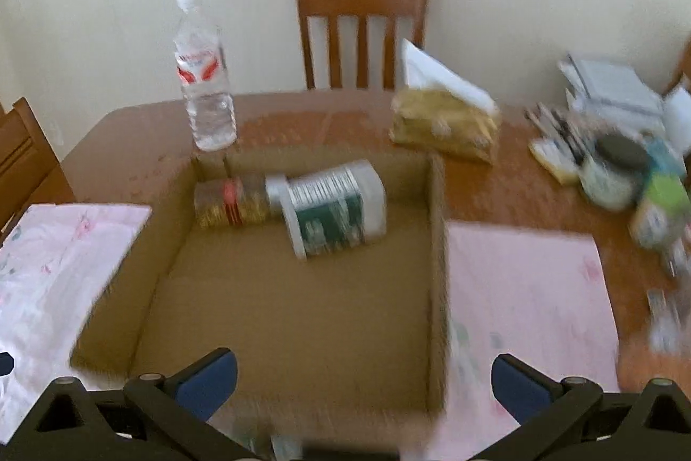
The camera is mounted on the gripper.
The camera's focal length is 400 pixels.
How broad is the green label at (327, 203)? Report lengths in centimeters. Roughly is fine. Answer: 5 cm
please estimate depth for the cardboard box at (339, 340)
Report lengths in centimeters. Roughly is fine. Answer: 30 cm
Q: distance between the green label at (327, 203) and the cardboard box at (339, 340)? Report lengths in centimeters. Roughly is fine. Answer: 11 cm
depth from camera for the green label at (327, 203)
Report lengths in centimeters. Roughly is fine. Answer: 31 cm
